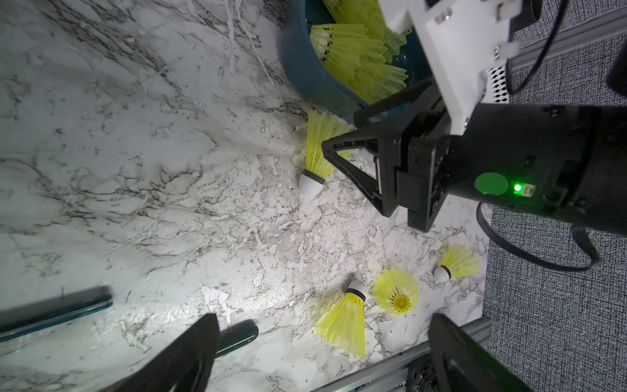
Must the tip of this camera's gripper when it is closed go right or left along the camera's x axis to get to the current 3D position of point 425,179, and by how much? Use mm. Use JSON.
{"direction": "right", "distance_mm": 59}

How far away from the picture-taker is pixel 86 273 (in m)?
0.155

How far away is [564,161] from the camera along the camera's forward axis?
4.05 inches

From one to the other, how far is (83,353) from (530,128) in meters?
0.308

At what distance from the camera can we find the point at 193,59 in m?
0.184

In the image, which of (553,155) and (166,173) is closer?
(553,155)

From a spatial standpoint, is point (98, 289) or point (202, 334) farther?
point (98, 289)

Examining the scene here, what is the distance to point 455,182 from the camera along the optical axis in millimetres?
133

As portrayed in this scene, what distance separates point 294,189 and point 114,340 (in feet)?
0.611

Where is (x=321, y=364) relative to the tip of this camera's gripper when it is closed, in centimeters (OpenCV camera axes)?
(0.3, 14.6, 18.4)

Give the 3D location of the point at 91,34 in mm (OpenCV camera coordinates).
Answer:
(-156, -106, 150)

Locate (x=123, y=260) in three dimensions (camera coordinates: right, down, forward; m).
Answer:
(-0.148, 0.043, 0.165)

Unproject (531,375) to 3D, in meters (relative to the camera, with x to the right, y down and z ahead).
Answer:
(0.537, 0.415, 0.551)

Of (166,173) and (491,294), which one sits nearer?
(166,173)

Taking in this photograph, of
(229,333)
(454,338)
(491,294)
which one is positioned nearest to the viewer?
(454,338)

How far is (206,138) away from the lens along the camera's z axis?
7.59 inches

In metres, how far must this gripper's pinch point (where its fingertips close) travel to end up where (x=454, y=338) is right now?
0.051

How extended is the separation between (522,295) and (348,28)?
2.443 feet

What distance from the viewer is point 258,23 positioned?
8.41 inches

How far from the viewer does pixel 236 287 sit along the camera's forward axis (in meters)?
0.215

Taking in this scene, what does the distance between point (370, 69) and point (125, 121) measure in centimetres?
22.5

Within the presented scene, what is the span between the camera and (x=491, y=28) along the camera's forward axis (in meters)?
0.101

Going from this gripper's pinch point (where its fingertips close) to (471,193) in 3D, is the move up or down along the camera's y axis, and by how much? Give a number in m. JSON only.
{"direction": "up", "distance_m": 0.054}

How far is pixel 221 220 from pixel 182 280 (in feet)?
0.186

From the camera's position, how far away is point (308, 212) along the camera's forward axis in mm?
258

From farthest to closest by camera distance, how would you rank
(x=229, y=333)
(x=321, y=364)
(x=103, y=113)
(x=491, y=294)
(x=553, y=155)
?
(x=491, y=294) → (x=321, y=364) → (x=229, y=333) → (x=103, y=113) → (x=553, y=155)

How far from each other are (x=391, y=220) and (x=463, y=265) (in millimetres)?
192
